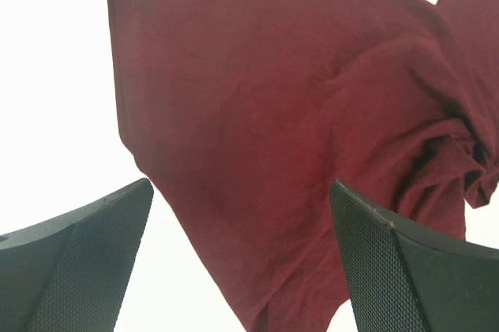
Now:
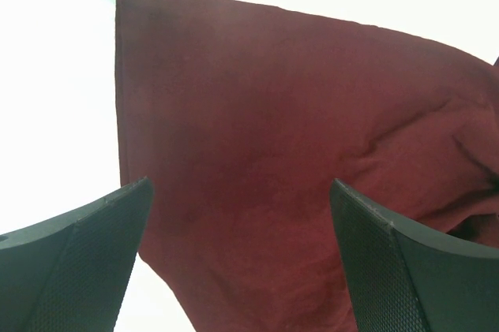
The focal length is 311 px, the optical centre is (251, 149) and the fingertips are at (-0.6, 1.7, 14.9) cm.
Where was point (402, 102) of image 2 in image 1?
[358, 34]
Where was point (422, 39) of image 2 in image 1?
out of view
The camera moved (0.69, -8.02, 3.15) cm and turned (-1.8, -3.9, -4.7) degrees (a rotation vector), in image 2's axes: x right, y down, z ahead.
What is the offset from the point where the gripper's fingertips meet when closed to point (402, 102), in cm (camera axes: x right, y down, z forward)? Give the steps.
Same point in image 1: (358, 34)
Lens distortion: small
Without the rotation = (358, 34) rotated by (1.8, 3.9, 4.7) degrees = (394, 30)
Shift in y = 30 − 102 = -72 px
Pixels from centre = 30 − 149 = -119 px
Depth = (focal length × move down − pixels from centre × move ahead) / shift = (311 × (-8.02) − (-119) × 3.15) / (-72) = (-2494.22 − (-374.85)) / (-72) = -2119.37 / (-72) = 29.4 cm
Right of the camera = (x − centre x) × depth / focal length = (402 − 251) × 29.4 / 311 = 14.3 cm
Down from the camera = (y − centre y) × depth / focal length = (102 − 149) × 29.4 / 311 = -4.4 cm
Offset = (right, down, depth) − fingertips = (14.3, -4.4, 29.4) − (-0.6, 1.7, 14.9) = (14.9, -6.1, 14.5) cm
Between the fingers? no
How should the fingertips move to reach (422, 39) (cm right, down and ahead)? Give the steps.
Same point in image 1: out of view, so can't triangulate
Estimated depth ≈ 28.3 cm
Right of the camera ≈ 15.7 cm
Down from the camera ≈ -10.1 cm
Offset = (right, down, depth) − fingertips = (15.7, -10.1, 28.3) − (-0.6, 1.7, 14.9) = (16.3, -11.8, 13.4) cm
Between the fingers? no
